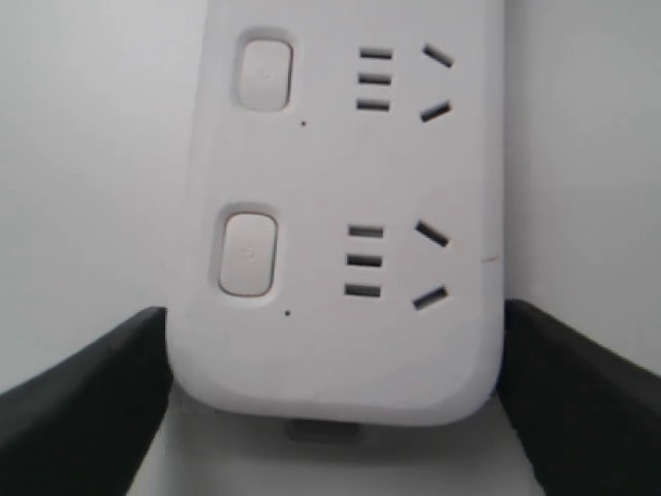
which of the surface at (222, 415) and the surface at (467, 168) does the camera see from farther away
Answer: The surface at (222, 415)
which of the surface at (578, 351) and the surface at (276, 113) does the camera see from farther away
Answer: The surface at (276, 113)
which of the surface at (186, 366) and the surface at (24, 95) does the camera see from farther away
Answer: The surface at (24, 95)
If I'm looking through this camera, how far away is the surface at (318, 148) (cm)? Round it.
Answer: Roughly 11 centimetres
